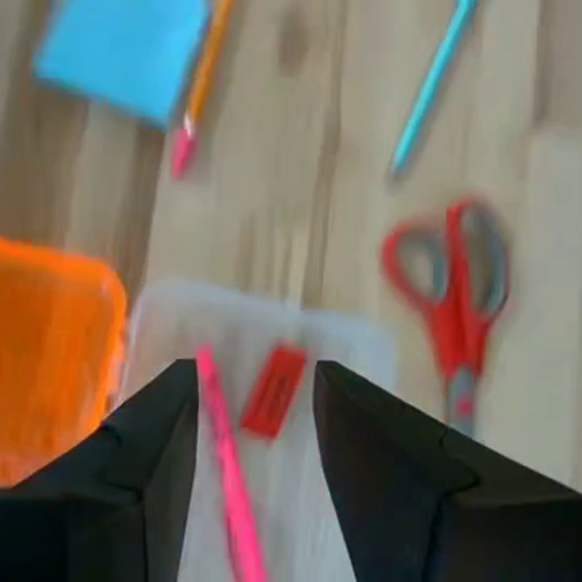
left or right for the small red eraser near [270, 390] right
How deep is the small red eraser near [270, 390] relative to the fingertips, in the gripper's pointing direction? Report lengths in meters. 0.150
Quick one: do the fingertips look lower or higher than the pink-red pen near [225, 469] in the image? higher
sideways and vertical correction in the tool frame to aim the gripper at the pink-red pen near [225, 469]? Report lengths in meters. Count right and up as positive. [-0.006, -0.130]
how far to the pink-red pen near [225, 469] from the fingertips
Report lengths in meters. 0.190
